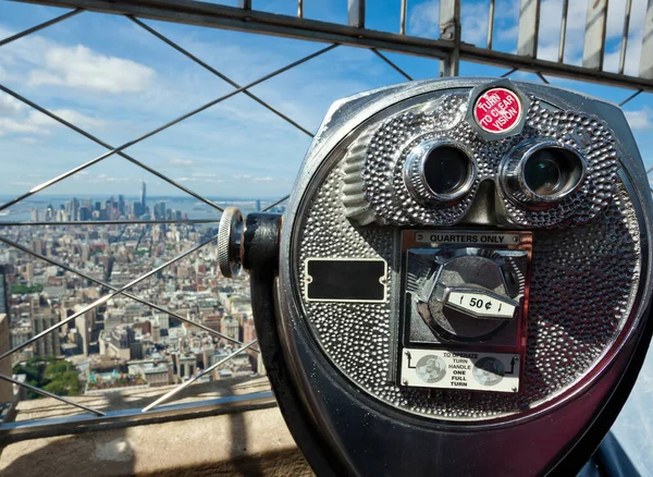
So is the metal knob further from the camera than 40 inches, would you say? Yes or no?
no

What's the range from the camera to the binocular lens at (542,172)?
16.8 inches

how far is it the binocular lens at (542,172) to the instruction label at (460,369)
5.9 inches

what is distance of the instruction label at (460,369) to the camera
17.7 inches

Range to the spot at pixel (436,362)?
17.6 inches

